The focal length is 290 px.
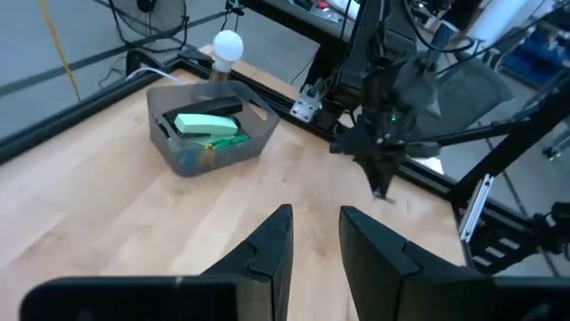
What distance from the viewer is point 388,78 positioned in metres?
0.405

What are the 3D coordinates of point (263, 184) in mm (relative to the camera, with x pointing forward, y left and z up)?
(506, 42, -36)

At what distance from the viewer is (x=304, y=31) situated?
875 millimetres

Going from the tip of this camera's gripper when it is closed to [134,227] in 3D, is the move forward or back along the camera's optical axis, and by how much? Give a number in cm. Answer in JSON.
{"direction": "forward", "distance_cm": 25.9}

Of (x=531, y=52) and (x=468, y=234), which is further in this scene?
(x=531, y=52)

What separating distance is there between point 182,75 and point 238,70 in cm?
16.5

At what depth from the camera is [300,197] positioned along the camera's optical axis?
0.515 meters

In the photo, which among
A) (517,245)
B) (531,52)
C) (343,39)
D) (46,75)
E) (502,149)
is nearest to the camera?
(502,149)

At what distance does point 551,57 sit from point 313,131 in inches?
211.95

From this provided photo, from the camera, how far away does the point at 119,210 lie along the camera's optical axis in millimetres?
378

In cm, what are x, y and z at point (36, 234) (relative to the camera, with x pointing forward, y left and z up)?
(32.3, 28.3, -8.0)

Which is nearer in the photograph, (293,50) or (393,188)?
(393,188)

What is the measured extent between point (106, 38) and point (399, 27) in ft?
8.120

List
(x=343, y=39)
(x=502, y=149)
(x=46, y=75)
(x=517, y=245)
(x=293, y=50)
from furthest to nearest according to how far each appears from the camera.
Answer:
(x=293, y=50) → (x=46, y=75) → (x=343, y=39) → (x=517, y=245) → (x=502, y=149)

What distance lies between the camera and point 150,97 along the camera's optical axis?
0.447m

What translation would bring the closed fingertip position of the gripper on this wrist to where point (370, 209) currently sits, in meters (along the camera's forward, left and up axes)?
(0.453, -0.153, -0.070)

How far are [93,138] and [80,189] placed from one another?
10.1 cm

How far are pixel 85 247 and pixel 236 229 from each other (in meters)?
0.184

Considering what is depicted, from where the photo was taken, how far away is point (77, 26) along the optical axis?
2.179m

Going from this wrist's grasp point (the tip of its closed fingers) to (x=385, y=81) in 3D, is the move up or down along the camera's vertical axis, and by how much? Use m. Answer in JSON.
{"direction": "up", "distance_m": 0.137}

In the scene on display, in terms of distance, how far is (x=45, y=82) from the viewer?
1.661 meters

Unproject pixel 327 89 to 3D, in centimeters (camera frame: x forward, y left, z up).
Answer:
(62.8, -8.7, 16.1)

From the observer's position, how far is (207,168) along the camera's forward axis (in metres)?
0.473

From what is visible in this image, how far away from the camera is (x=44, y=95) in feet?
5.207

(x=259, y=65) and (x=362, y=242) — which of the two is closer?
(x=362, y=242)

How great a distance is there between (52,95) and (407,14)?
6.254 feet

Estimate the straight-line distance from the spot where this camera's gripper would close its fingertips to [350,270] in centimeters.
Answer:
2.6
